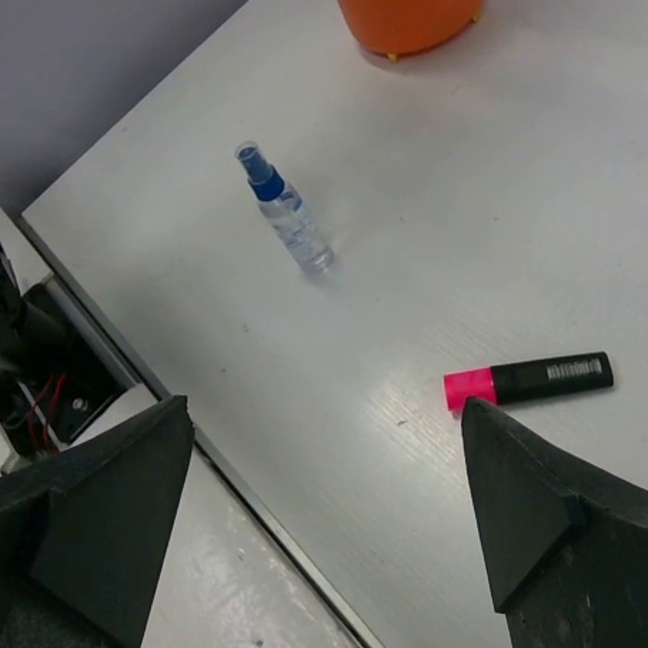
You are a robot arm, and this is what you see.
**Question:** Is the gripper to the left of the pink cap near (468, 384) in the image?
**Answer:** yes

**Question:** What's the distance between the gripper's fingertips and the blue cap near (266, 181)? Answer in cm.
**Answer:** about 27.8 cm

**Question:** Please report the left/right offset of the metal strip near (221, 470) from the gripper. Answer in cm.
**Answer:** 8.9 cm to the left

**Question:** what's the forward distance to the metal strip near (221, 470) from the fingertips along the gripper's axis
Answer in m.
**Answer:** about 0.114 m

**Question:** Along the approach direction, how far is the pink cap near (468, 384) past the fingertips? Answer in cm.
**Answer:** about 13.4 cm

